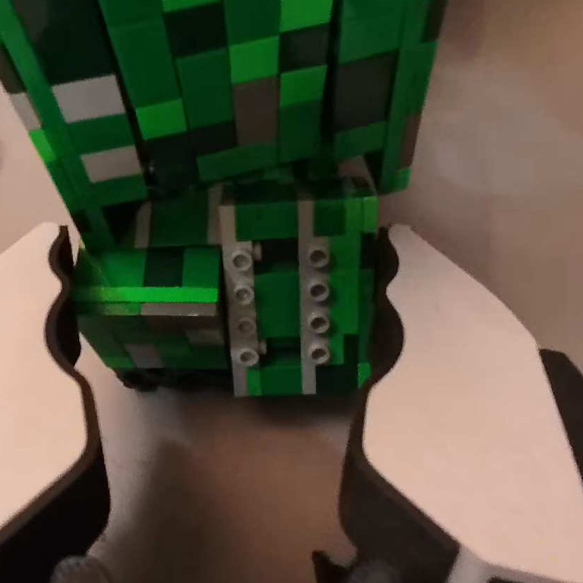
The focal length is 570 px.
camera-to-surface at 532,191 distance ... 18.5 centimeters
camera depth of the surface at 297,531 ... 14.4 centimeters
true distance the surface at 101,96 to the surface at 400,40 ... 4.4 centimeters
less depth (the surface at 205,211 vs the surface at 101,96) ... the surface at 101,96
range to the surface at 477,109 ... 19.9 centimeters
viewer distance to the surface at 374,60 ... 8.4 centimeters
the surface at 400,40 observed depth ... 8.2 centimeters
